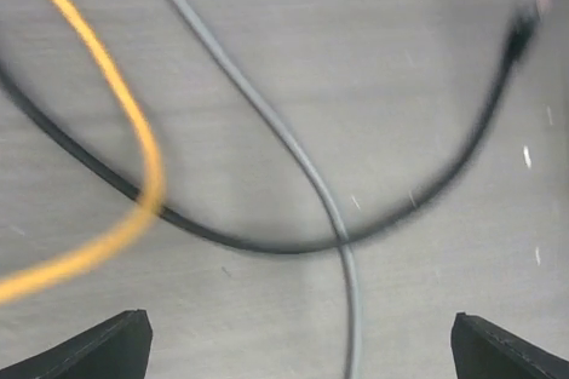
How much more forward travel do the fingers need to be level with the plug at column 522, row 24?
8.9 inches
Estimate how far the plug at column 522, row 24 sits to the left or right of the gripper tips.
right 5.2 inches
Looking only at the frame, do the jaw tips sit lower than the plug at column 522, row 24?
yes
